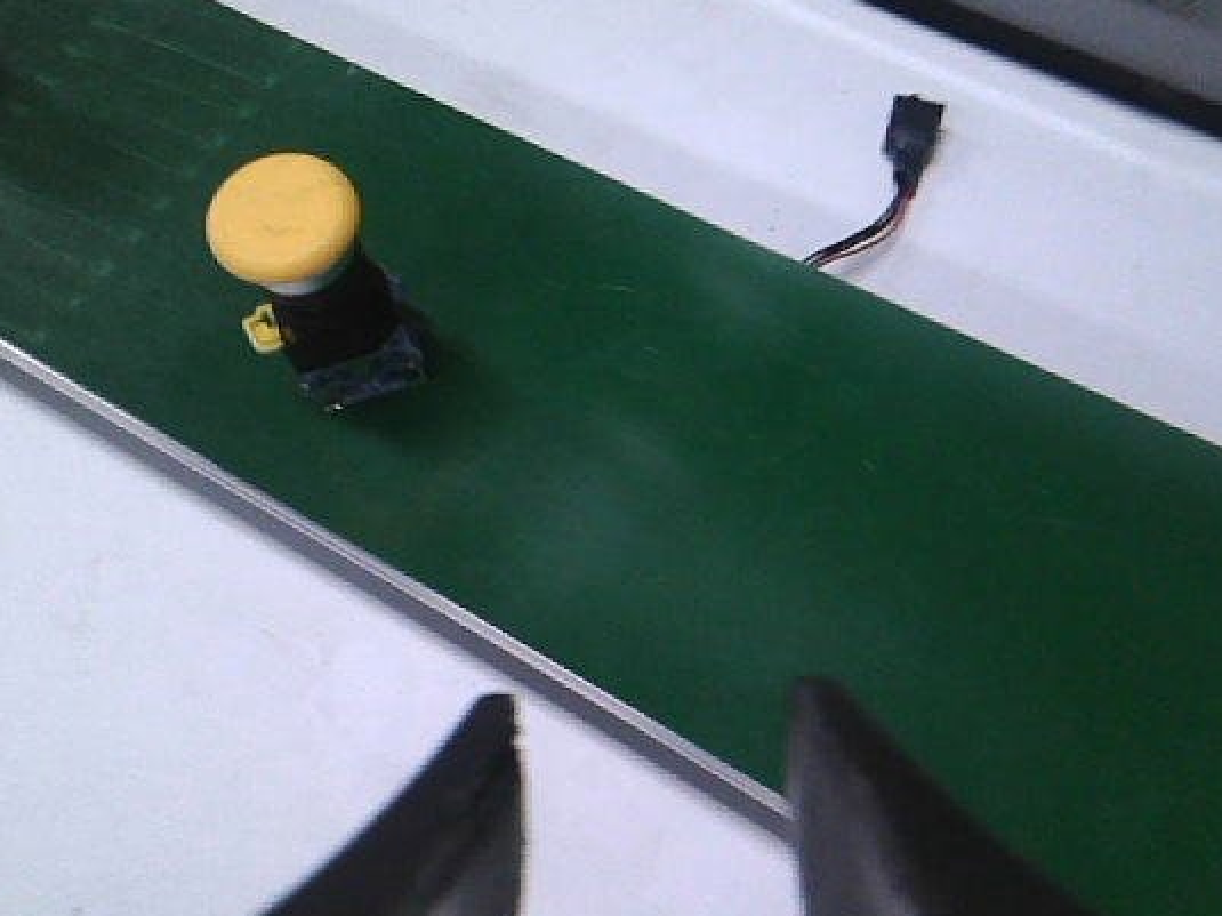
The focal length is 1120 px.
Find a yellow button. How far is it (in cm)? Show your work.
Position in the image: (284, 213)
Endpoints: (206, 219), (359, 219)
Apparent size = 359 - 206 = 153 px
True size ≈ 3.7 cm
Distance = focal length * true size / apparent size = 1120 * 3.7 / 153 = 27.1 cm
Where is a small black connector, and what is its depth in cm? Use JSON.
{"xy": [914, 126], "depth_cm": 43.8}
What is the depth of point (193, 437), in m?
0.334
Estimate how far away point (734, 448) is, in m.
0.325
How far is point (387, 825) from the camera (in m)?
0.086
